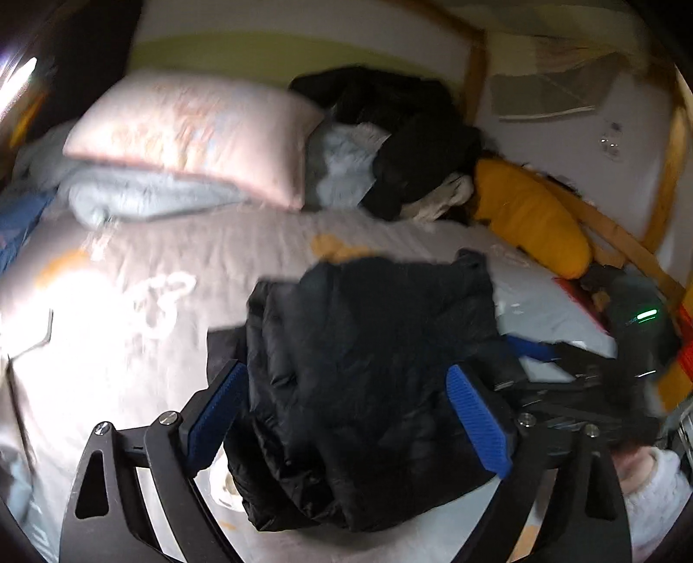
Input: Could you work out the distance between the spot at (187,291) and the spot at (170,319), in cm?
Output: 6.1
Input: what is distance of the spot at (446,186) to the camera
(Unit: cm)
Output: 74.4
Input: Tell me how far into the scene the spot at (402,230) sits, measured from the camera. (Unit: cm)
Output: 63.6
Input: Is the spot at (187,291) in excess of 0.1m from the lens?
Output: yep
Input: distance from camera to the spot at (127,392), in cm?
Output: 19.3
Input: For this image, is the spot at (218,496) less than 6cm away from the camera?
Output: nope
